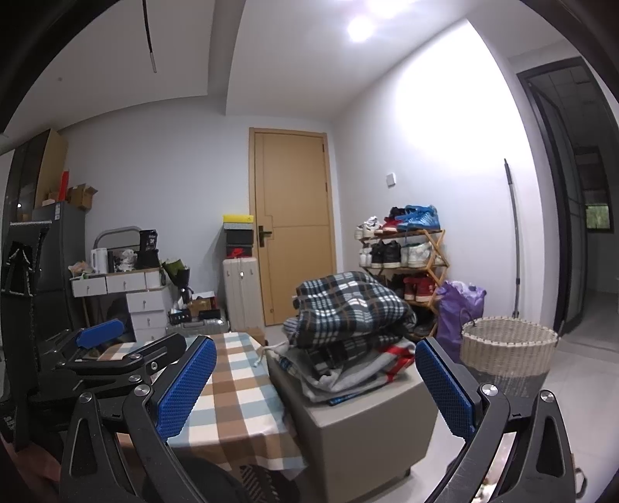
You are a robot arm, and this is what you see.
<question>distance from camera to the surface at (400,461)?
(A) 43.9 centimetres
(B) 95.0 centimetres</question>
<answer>A</answer>
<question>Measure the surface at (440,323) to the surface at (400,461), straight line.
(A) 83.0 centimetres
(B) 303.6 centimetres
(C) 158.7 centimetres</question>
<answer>A</answer>
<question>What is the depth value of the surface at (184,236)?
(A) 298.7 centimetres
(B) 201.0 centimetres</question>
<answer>B</answer>
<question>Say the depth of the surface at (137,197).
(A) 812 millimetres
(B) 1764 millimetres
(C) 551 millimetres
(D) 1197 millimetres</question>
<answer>B</answer>
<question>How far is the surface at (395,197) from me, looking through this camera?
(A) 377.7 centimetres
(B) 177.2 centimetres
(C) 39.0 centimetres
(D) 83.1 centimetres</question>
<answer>B</answer>
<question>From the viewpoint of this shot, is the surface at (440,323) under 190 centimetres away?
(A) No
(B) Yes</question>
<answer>B</answer>
